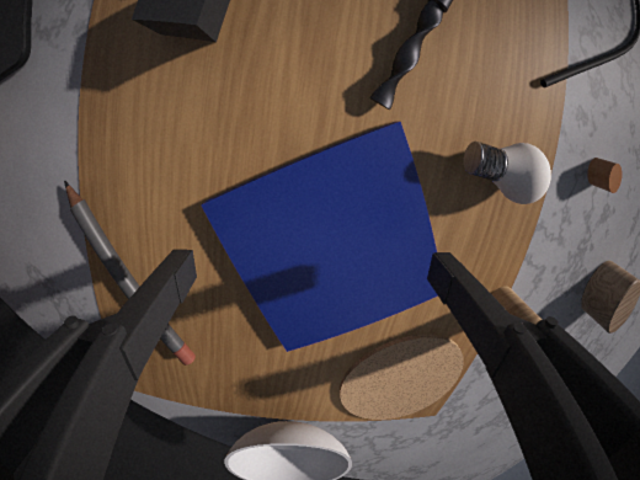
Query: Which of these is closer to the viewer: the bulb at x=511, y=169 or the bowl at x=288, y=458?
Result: The bulb
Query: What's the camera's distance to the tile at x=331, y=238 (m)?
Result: 0.147 m
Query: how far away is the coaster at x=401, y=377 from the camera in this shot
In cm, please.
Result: 20.1 cm
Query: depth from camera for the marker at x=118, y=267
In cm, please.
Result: 14.4 cm
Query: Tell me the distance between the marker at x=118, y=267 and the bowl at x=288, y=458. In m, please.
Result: 0.234 m
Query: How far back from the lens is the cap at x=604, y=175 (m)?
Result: 0.137 m
